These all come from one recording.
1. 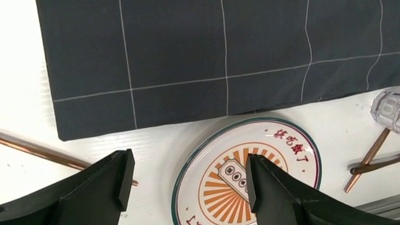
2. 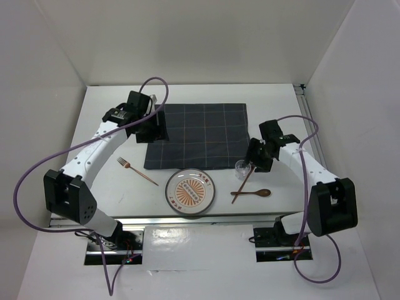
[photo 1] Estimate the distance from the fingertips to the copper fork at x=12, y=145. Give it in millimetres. The straight-line distance between the gripper tips and the copper fork at x=12, y=145 is 215 mm.
